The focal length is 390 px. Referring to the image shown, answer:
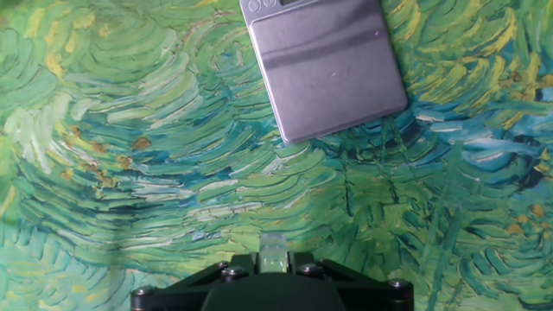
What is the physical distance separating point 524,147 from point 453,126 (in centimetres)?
6.1

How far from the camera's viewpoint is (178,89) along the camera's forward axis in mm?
326

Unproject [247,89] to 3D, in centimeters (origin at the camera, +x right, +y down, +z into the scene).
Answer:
(-2.6, -5.2, 32.5)

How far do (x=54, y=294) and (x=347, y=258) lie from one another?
25.2 centimetres

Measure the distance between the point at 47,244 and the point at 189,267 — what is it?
12.2 centimetres

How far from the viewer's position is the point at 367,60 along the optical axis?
307 mm

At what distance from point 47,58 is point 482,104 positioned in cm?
36.2

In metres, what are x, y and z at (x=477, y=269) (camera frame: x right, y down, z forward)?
(0.165, 0.098, 0.327)

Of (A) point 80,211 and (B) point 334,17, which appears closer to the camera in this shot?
(B) point 334,17

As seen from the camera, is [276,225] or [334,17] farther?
[276,225]

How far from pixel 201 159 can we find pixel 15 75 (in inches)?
6.77

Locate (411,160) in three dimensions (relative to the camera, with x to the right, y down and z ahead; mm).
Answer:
(110, 7, 324)

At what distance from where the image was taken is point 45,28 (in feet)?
1.073

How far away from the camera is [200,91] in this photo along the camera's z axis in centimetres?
32.6

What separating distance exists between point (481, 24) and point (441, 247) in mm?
185

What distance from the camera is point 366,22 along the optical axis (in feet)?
1.007

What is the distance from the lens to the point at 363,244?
327 millimetres

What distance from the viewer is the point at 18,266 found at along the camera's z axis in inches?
13.22

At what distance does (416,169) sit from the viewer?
323mm

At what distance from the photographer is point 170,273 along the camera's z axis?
13.11 inches
